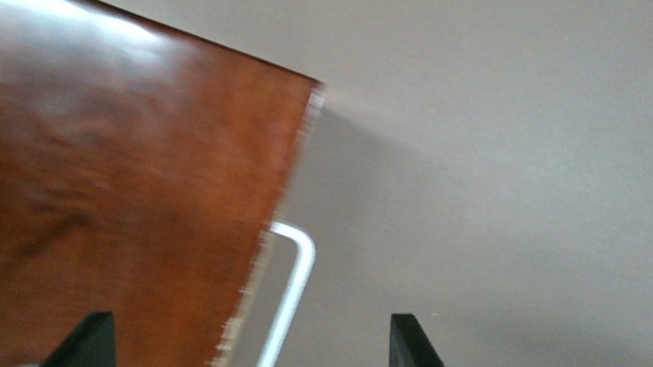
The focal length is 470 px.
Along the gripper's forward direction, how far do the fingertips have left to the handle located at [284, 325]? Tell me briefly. Roughly 0.309 meters ahead of the tips.
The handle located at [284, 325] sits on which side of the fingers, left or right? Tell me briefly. The handle located at [284, 325]? right.
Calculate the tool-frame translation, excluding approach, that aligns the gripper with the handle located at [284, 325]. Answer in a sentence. Move 0.013 meters right and 0.135 meters down.
